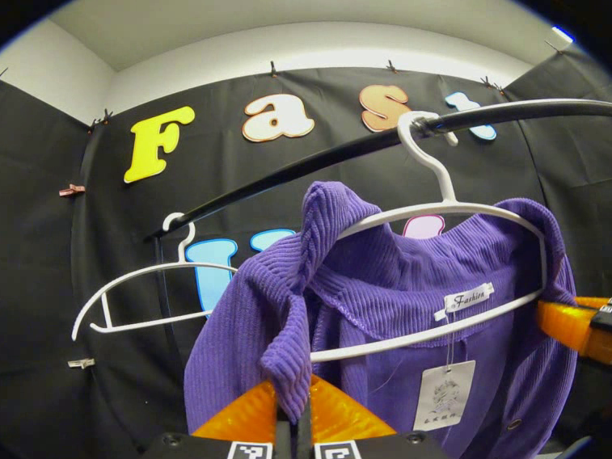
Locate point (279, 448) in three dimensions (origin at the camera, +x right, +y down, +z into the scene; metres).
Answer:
(-0.008, 0.083, 0.056)

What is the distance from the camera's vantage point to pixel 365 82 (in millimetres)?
813

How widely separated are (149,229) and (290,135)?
22.42 inches

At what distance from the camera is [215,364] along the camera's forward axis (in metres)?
0.116

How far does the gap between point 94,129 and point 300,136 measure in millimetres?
960

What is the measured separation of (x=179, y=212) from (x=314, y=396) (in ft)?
2.521

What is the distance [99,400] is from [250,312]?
103.1 cm

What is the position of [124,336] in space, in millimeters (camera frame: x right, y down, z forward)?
(-610, 393, 641)

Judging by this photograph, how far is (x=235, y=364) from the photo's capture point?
116 millimetres

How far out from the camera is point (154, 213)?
0.733 m

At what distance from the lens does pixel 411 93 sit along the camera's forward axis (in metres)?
0.786

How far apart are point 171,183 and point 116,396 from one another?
0.921m

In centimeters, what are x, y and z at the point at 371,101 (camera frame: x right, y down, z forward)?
(23.6, -52.3, 79.8)

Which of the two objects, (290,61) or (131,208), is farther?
(290,61)

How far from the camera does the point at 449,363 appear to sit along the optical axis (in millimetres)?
165

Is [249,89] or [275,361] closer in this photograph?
[275,361]

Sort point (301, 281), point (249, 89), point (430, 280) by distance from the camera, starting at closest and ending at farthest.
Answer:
point (301, 281) < point (430, 280) < point (249, 89)

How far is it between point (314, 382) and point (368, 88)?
1005 millimetres

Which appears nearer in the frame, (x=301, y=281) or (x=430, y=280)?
(x=301, y=281)

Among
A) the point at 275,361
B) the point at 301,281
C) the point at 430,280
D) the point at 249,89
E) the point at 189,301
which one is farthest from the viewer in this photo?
the point at 249,89

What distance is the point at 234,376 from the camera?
0.369ft

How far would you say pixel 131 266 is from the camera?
69.3 cm

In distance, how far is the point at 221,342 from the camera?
0.122 meters
